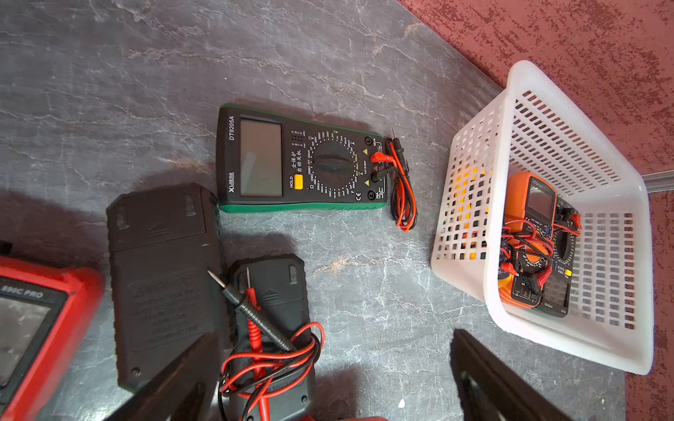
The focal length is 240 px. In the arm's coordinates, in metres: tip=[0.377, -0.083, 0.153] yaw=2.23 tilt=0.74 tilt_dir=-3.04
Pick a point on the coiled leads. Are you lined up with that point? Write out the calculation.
Coiled leads: at (401, 189)
Going straight down, the gripper lands at: (278, 294)
Gap right in the picture ≈ 0.139 m
Gap up in the picture ≈ 0.093 m
Picture right, in the arm's axes = (cos(yaw), sin(yaw)) = (cos(2.23), sin(2.23)) = (-0.612, 0.790)
Picture up, in the arm's axes = (-sin(yaw), cos(yaw)) = (-0.790, -0.612)
Move = gap right * picture right + gap up * picture up = 0.139 * (-0.612, 0.790) + 0.093 * (-0.790, -0.612) = (-0.159, 0.053) m
Goal = tip + move = (0.377, -0.083) + (-0.159, 0.053) = (0.218, -0.030) m
Distance to move = sqrt((-0.159)^2 + 0.053^2) = 0.168 m
Lined up (within 0.02 m)? 0.168 >= 0.02, so no
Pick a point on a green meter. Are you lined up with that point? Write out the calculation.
Green meter: at (298, 160)
Going straight down, the gripper lands at: (278, 294)
Gap right in the picture ≈ 0.018 m
Gap up in the picture ≈ 0.108 m
Picture right, in the arm's axes = (cos(yaw), sin(yaw)) = (cos(2.23), sin(2.23)) = (-0.612, 0.790)
Picture up, in the arm's axes = (-sin(yaw), cos(yaw)) = (-0.790, -0.612)
Move = gap right * picture right + gap up * picture up = 0.018 * (-0.612, 0.790) + 0.108 * (-0.790, -0.612) = (-0.096, -0.052) m
Goal = tip + move = (0.377, -0.083) + (-0.096, -0.052) = (0.281, -0.135) m
Distance to move = sqrt((-0.096)^2 + (-0.052)^2) = 0.109 m
Lined up (within 0.02 m)? 0.109 >= 0.02, so no
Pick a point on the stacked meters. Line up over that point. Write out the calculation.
Stacked meters: at (532, 247)
Going straight down, the gripper lands at: (278, 294)
Gap right in the picture ≈ 0.326 m
Gap up in the picture ≈ 0.031 m
Picture right, in the arm's axes = (cos(yaw), sin(yaw)) = (cos(2.23), sin(2.23)) = (-0.612, 0.790)
Picture up, in the arm's axes = (-sin(yaw), cos(yaw)) = (-0.790, -0.612)
Move = gap right * picture right + gap up * picture up = 0.326 * (-0.612, 0.790) + 0.031 * (-0.790, -0.612) = (-0.224, 0.239) m
Goal = tip + move = (0.377, -0.083) + (-0.224, 0.239) = (0.153, 0.156) m
Distance to move = sqrt((-0.224)^2 + 0.239^2) = 0.328 m
Lined up before moving (within 0.02 m)? 0.328 >= 0.02, so no
